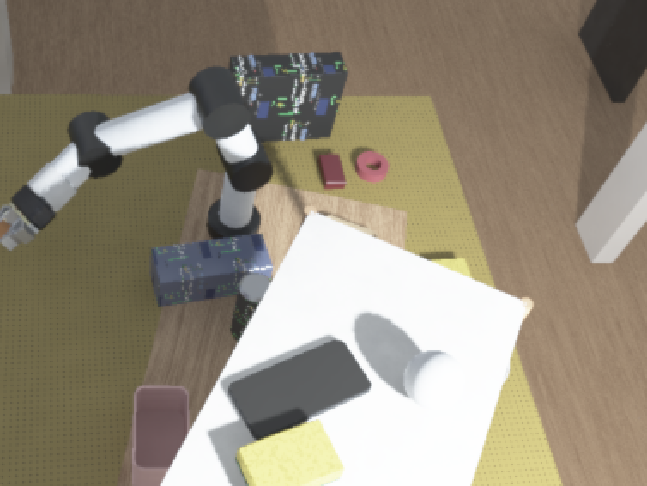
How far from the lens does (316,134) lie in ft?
5.53

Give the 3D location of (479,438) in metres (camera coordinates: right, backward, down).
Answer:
(0.162, -0.907, 0.204)

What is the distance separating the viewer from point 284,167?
1.63 meters

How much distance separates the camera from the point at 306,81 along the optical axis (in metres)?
1.56

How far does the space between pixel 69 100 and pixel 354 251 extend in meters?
0.85

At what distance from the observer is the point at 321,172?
5.353 ft

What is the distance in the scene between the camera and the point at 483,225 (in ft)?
9.47

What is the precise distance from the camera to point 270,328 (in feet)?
3.08

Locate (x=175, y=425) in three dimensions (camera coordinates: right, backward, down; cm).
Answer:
(-22.1, -127.2, 27.2)

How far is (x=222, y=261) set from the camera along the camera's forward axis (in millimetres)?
1388

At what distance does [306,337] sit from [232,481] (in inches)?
7.35

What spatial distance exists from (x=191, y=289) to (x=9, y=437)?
1.183 feet

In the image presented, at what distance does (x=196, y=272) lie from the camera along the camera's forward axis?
1.37m

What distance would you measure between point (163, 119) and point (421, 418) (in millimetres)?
613

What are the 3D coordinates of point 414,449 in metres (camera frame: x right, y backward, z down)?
(0.092, -0.885, 0.210)

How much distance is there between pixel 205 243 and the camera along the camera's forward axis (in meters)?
1.41
